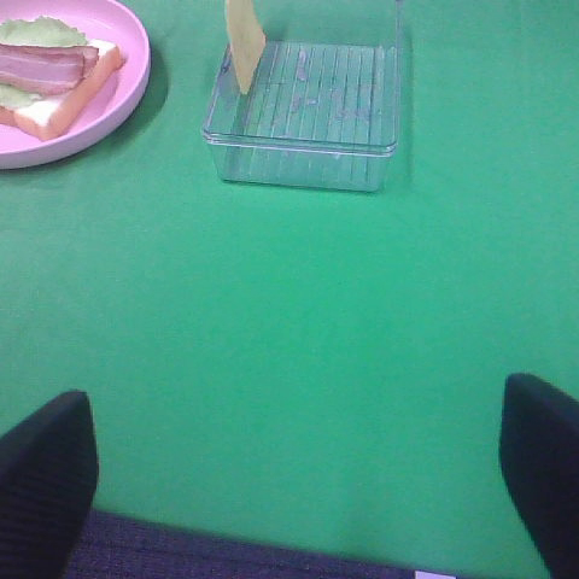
quick check: the bacon near (33, 69) left or right of the tool tip
=> left
Would the hand remain short of the bacon near (33, 69) following a 8.9 inches forward move along its axis? Reply YES or NO.
=> YES
